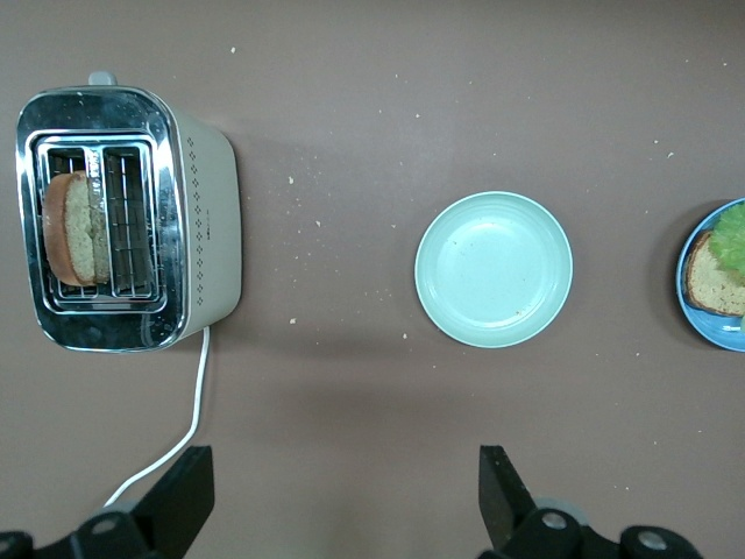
Edge to edge, the blue plate near x=492, y=268 spans 19.8cm.
The overall length of the bread slice near x=73, y=220 works out to 9.8cm.
The width across the bread slice near x=73, y=220 works out to 5.3cm.
The distance of the bread slice near x=73, y=220 from the blue plate near x=492, y=268 is about 45.6cm.
Comparing how far the toaster and the blue plate near x=492, y=268 are from the camera, the farther is the blue plate.
